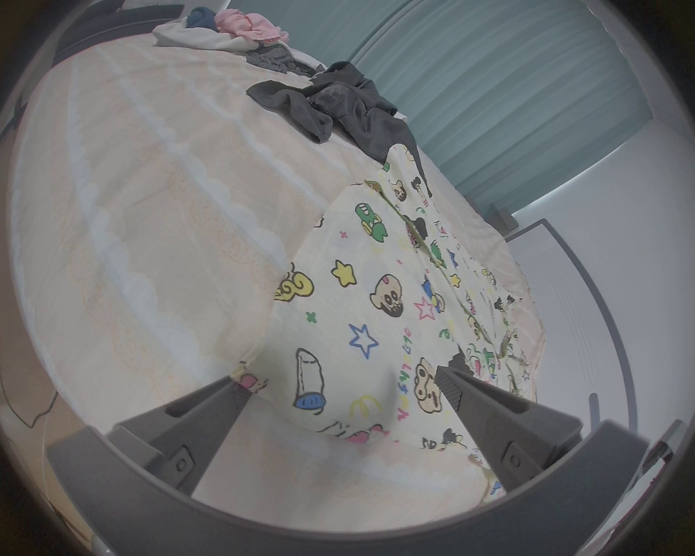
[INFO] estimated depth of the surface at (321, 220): 15 centimeters
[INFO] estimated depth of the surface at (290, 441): 8 centimeters
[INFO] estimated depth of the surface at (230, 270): 10 centimeters
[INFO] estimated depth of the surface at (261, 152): 15 centimeters
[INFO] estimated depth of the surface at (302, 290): 12 centimeters
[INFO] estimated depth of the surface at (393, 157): 28 centimeters
